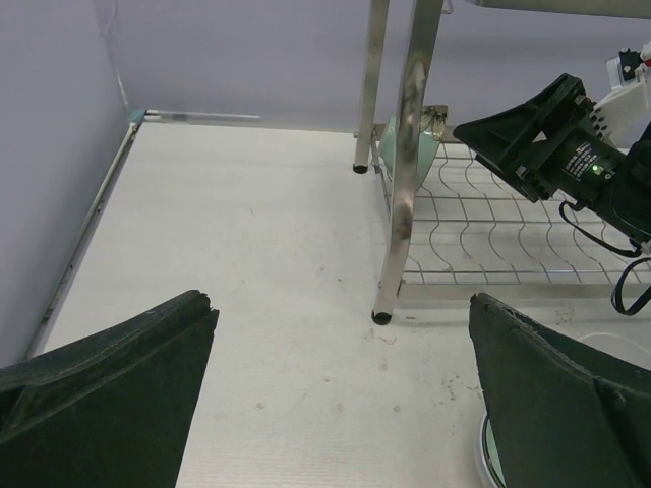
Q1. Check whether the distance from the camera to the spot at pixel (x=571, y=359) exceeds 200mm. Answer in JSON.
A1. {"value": false}

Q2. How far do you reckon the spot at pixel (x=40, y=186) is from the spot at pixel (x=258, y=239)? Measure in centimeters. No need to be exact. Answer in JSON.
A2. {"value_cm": 26}

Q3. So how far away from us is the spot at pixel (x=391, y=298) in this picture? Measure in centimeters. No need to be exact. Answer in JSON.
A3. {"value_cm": 47}

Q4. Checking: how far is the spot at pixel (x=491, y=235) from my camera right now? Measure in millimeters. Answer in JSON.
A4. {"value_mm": 602}

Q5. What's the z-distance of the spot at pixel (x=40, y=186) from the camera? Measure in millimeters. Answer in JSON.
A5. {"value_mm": 532}

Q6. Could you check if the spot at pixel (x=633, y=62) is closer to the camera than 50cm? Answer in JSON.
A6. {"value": true}

